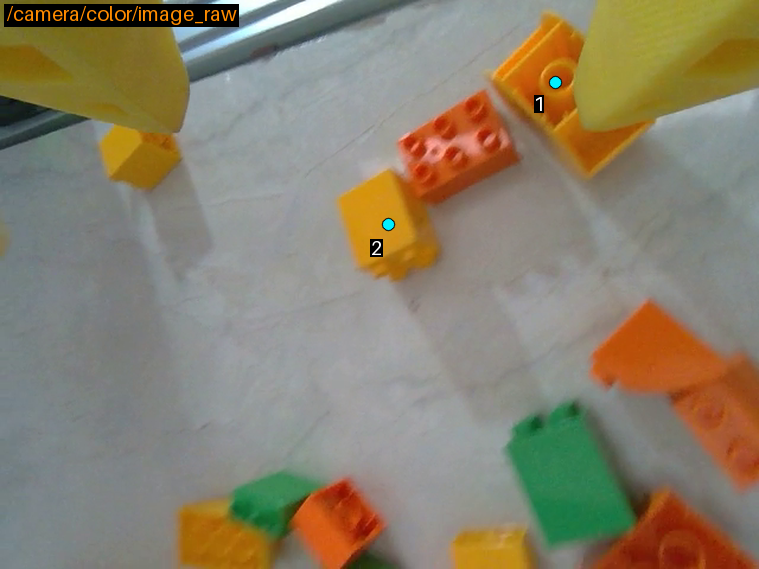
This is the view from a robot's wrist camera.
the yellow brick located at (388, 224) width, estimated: 4.0 centimetres
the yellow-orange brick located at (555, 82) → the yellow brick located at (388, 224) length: 8.7 centimetres
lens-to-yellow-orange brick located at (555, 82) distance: 17.3 centimetres
